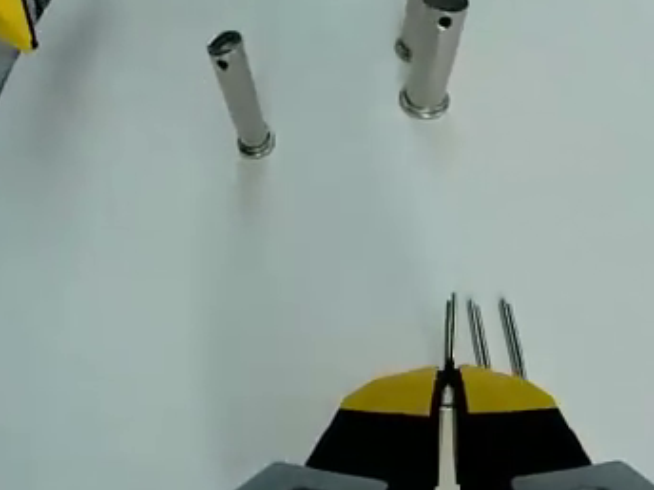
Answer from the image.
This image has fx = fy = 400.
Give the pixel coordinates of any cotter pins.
476,331

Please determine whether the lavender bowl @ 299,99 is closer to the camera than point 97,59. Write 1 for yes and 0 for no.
Can't see any lavender bowl.

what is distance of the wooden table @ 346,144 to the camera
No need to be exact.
Can't see any wooden table.

